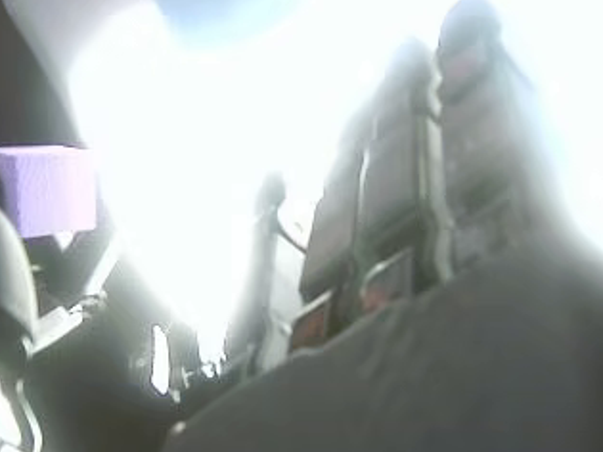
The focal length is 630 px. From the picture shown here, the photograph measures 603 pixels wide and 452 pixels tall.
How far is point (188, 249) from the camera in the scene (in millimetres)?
797

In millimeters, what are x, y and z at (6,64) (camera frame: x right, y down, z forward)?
(-359, -197, 782)

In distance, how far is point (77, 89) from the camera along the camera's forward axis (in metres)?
0.743

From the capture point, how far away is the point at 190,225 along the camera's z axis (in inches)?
30.19

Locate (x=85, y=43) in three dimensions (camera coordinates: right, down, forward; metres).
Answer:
(-0.235, -0.198, 0.699)

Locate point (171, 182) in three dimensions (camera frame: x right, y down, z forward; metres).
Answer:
(-0.153, -0.050, 0.744)

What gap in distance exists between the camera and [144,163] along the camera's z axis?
74.8cm

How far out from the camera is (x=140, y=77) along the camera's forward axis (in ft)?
2.240

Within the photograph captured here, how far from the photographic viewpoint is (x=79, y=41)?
0.701m

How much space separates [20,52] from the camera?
2.577ft

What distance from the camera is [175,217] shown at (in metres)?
0.775

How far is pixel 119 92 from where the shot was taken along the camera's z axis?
2.331 ft
